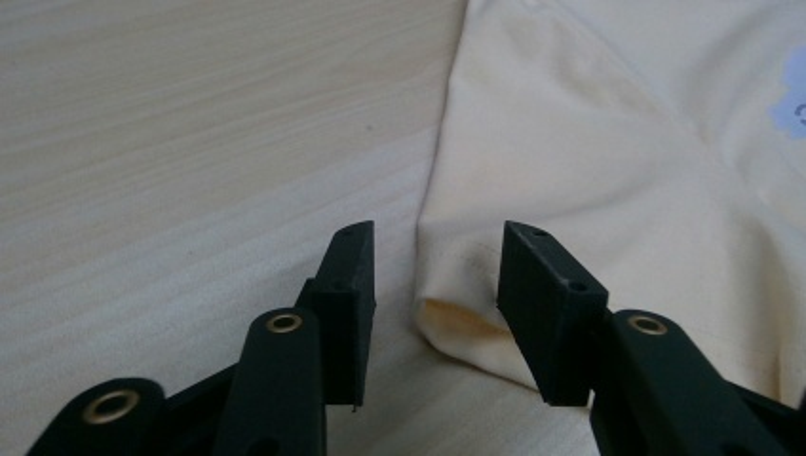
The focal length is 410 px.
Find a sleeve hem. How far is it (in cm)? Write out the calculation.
Position in the image: (457, 316)
Edge pixels: (469, 364), (488, 321)
Size in the image = √((488 − 469)² + (364 − 321)²) = 47 px
Real size ≈ 1.3 cm
Distance from the camera = focal length × real size ÷ size in the image = 410 × 1.3 ÷ 47 = 11.3 cm
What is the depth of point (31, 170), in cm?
13.0
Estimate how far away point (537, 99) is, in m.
0.173
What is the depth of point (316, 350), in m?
0.061
